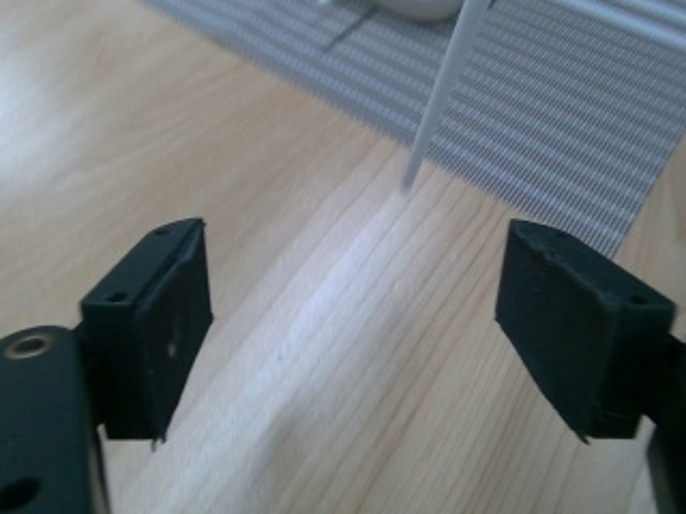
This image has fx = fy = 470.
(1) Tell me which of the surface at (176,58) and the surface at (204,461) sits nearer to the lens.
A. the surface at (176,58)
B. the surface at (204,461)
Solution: B.
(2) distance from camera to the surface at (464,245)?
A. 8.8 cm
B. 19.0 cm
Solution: B.
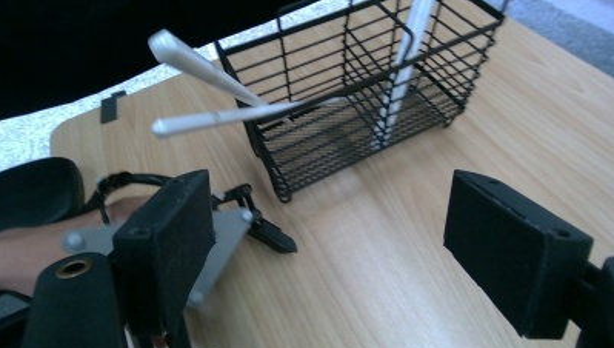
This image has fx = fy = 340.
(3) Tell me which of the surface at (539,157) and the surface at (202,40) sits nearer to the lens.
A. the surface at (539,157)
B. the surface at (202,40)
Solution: A.
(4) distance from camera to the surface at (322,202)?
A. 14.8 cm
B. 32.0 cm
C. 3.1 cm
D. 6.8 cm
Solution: B.
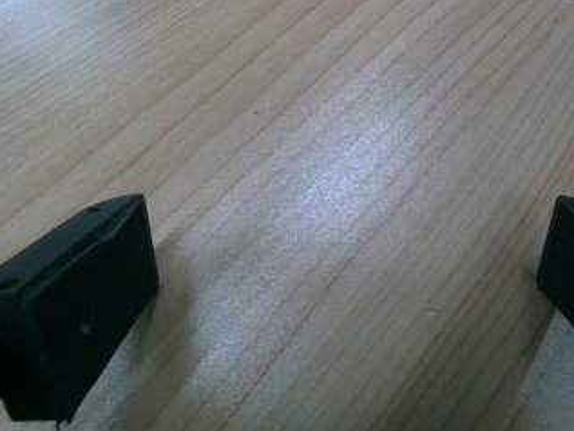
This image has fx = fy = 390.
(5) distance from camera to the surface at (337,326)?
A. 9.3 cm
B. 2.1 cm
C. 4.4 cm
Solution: A.
